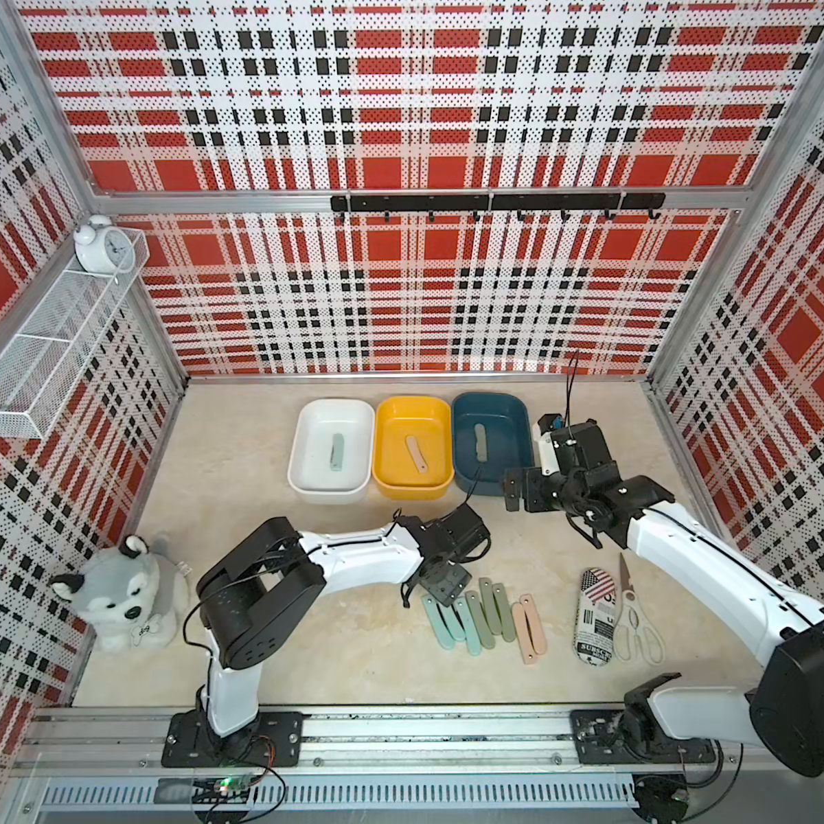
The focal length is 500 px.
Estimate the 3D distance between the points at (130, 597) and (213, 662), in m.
0.26
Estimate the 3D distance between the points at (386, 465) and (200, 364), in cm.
55.7
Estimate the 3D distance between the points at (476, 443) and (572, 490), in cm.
42.6
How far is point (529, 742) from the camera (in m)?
0.77
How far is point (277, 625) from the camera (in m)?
0.47
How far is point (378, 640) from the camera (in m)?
0.85
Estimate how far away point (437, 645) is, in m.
0.84
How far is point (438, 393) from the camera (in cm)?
121.5
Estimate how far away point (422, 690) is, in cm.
80.1
